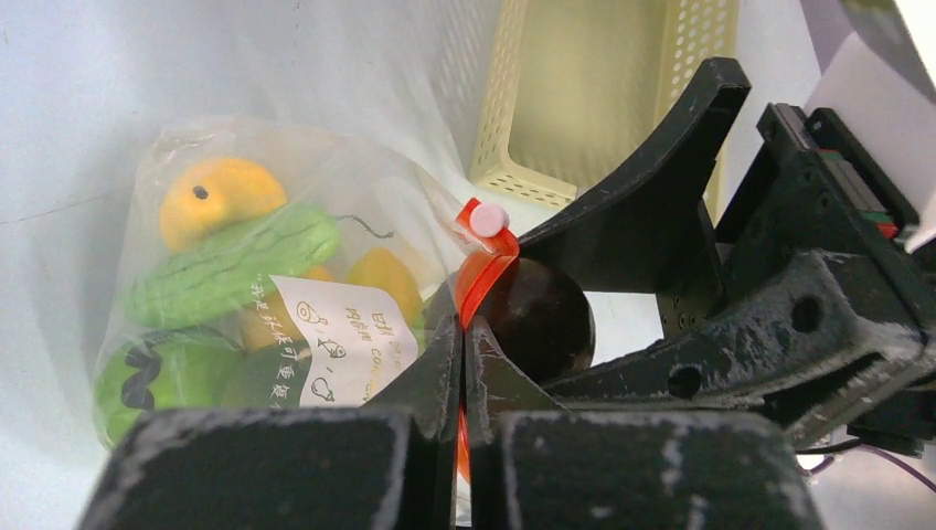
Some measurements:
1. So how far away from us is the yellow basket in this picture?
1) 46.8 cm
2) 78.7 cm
1) 46.8 cm
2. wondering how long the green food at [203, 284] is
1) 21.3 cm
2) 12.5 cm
2) 12.5 cm
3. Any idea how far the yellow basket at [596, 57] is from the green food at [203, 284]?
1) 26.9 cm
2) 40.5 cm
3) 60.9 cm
2) 40.5 cm
